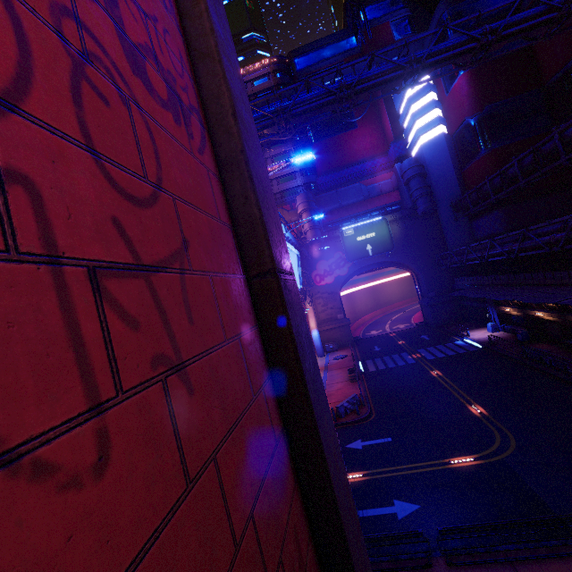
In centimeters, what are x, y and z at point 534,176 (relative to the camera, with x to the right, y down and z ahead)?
(2162, -951, 2484)

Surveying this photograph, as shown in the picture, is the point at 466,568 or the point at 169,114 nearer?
the point at 169,114

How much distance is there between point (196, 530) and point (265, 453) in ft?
3.30

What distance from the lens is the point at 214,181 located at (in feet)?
8.70

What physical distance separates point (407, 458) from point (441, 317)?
33100 millimetres

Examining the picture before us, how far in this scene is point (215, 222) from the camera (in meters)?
2.42

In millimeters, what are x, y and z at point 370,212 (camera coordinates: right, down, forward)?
(14175, -12375, 48000)

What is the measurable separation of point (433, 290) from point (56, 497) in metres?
49.4

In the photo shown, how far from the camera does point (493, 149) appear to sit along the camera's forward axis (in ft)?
112

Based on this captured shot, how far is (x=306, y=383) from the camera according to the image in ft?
9.02

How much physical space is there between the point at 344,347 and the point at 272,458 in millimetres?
45748

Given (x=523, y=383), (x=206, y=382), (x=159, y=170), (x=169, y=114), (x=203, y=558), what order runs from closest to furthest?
(x=203, y=558) → (x=206, y=382) → (x=159, y=170) → (x=169, y=114) → (x=523, y=383)

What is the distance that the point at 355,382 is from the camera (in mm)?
28906

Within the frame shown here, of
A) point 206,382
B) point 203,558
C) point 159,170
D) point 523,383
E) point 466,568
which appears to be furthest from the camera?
point 523,383

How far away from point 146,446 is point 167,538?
0.35 meters

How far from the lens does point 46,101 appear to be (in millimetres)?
1044

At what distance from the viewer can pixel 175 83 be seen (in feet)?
7.72

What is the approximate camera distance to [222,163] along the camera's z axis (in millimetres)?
2873

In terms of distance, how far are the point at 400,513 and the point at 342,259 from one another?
3734cm

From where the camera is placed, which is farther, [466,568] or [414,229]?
[414,229]

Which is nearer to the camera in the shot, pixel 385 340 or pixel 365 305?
pixel 385 340

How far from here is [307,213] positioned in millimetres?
44594

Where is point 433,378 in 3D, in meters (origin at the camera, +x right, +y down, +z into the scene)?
(13.13, 8.26, 25.55)
